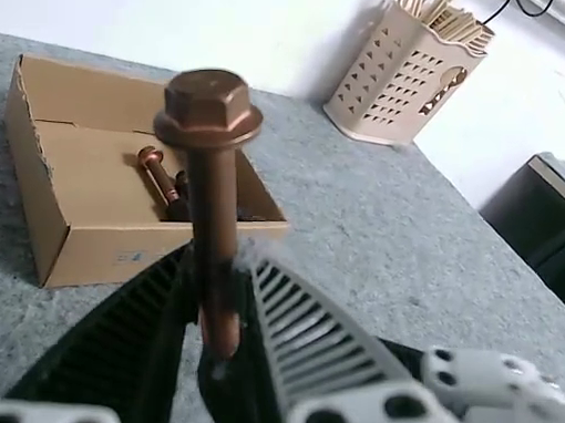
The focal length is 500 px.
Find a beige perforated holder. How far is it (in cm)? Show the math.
Pixel: (401, 75)
Opposite edges: (365, 140), (435, 33)
Span in pixels = sqrt((435 - 365)^2 + (140 - 33)^2) = 128 px
Actual span ≈ 15.3 cm
Depth = focal length * actual span / span in pixels = 500 * 15.3 / 128 = 59.8 cm
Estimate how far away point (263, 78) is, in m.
0.612
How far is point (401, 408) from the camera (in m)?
0.078
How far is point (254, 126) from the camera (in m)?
0.098
